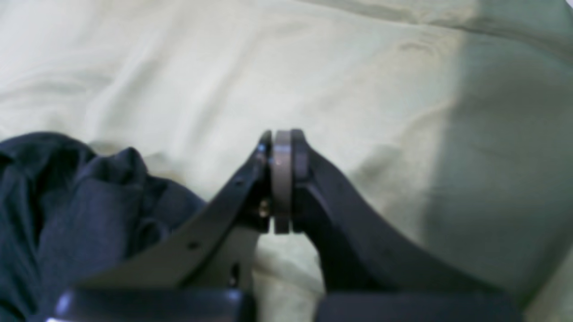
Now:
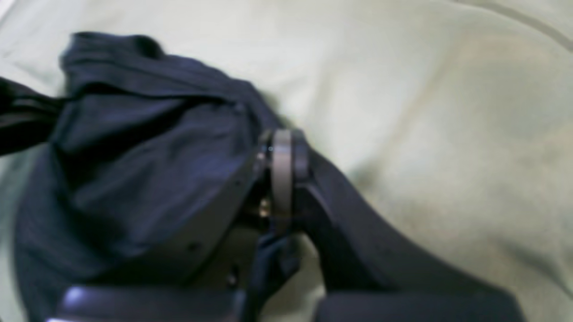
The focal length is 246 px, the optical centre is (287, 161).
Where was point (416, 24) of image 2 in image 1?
[230, 17]
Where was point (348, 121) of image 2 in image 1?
[179, 103]
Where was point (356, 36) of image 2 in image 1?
[184, 32]
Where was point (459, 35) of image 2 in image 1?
[262, 22]
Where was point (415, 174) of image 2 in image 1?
[230, 137]
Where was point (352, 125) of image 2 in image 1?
[182, 105]
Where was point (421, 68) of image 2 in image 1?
[234, 52]
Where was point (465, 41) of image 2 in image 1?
[266, 27]
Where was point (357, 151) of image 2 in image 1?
[186, 126]
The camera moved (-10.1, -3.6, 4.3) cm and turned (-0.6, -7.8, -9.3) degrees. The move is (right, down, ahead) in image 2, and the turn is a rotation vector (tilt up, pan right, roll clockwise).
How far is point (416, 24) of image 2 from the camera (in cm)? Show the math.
Same point in image 1: (230, 17)
Lens distortion: small
Corrected for the turn = (230, 17) rotated by (0.6, 7.8, 9.3) degrees = (288, 11)
Shift in x = 288 - 416 = -128 px
Pixels from centre = 288 - 287 = 1 px
Depth = (focal length × move right - pixels from centre × move ahead) / shift = (246 × (-10.1) - 1 × 4.3) / (-128) = (-2484.6 - 4.3) / (-128) = -2488.9 / (-128) = 19.4 cm
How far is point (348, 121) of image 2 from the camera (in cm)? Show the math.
Same point in image 1: (179, 103)
Lens distortion: small
Corrected for the turn = (179, 103) rotated by (0.6, 7.8, 9.3) degrees = (227, 90)
Shift in x = 227 - 348 = -121 px
Pixels from centre = 227 - 287 = -60 px
Depth = (focal length × move right - pixels from centre × move ahead) / shift = (246 × (-10.1) - (-60) × 4.3) / (-121) = (-2484.6 - (-258)) / (-121) = -2226.6 / (-121) = 18.4 cm
